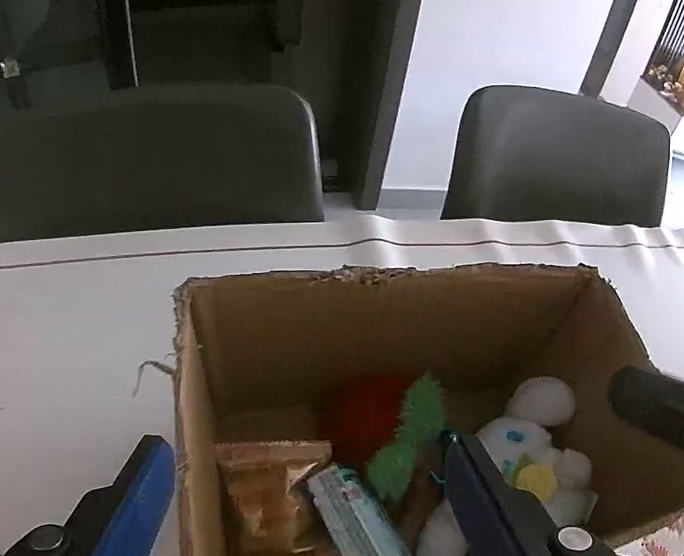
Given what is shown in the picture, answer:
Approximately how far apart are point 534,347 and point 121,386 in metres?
0.30

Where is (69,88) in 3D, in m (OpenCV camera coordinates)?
(-0.762, -0.561, 1.144)

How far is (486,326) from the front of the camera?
27.5 centimetres

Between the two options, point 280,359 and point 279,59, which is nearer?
point 280,359

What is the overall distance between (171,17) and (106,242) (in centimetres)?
283.7

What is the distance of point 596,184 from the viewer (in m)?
0.56

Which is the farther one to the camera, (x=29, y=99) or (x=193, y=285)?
(x=29, y=99)

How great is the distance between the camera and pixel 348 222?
1.552 feet

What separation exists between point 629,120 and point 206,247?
56.6 centimetres

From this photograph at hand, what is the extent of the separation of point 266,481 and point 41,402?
195 mm

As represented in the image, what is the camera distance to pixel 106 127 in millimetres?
387

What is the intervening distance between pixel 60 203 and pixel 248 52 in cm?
218.3

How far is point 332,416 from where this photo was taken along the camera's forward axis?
0.29 meters

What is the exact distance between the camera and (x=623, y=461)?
22.8 cm

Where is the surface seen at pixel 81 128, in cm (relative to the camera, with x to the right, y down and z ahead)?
(-23.5, -14.3, 38.1)

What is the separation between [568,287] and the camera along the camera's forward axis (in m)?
0.26

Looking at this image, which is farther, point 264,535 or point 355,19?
point 355,19

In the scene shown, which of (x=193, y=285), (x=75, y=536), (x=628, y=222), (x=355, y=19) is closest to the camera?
(x=75, y=536)

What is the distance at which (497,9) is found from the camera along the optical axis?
110.5 cm

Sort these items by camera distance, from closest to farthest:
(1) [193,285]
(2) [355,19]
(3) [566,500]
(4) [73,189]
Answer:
(1) [193,285] < (3) [566,500] < (4) [73,189] < (2) [355,19]

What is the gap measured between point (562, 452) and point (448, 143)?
52.16 inches

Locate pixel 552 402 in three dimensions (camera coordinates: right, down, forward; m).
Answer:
(0.135, 0.076, 0.277)

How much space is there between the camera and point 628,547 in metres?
0.29
